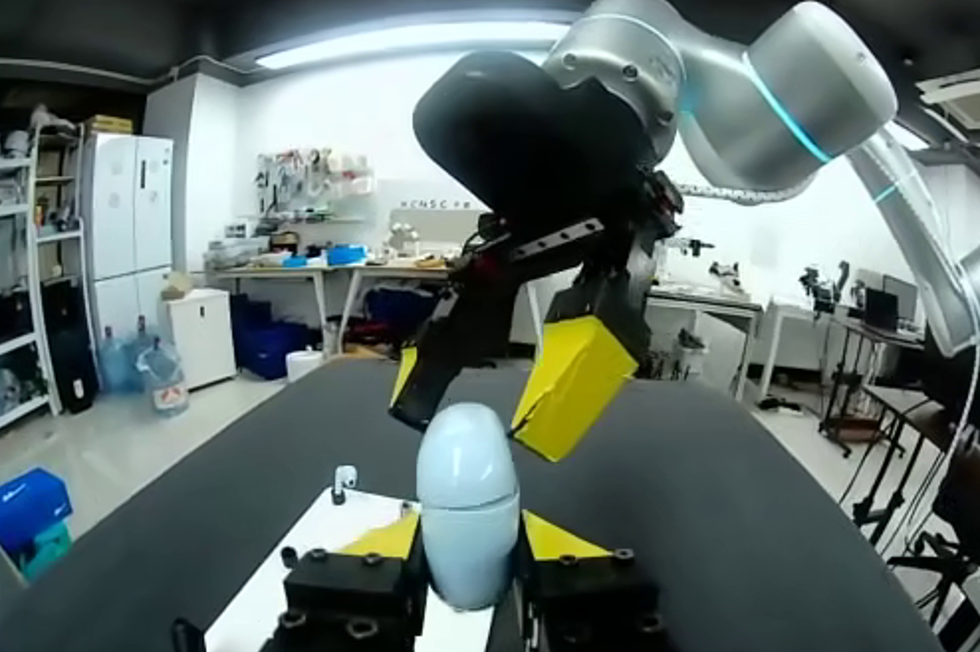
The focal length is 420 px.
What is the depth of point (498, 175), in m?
0.173
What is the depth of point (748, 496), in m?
0.342
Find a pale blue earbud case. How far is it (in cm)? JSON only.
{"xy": [469, 490], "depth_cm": 8.4}
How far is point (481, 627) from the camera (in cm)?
21.0
